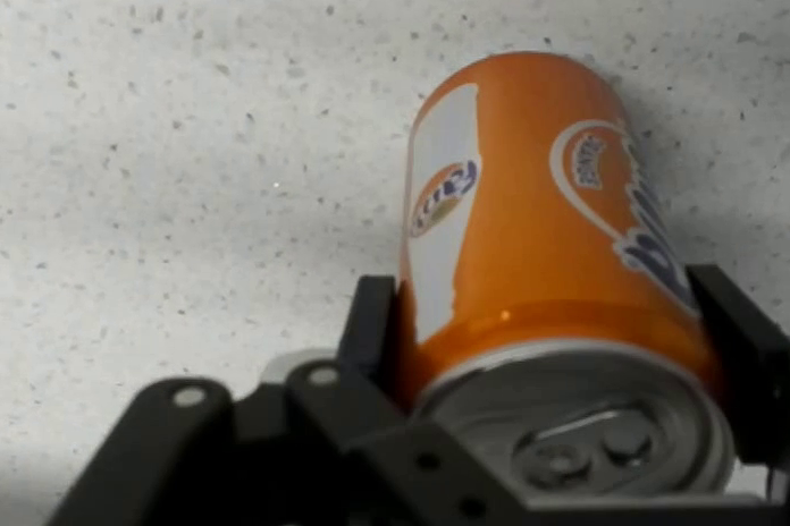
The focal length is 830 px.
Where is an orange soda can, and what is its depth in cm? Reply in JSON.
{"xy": [555, 356], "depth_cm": 12.9}
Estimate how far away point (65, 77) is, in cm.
22.4
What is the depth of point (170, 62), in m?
0.217
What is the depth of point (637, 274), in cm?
13.9
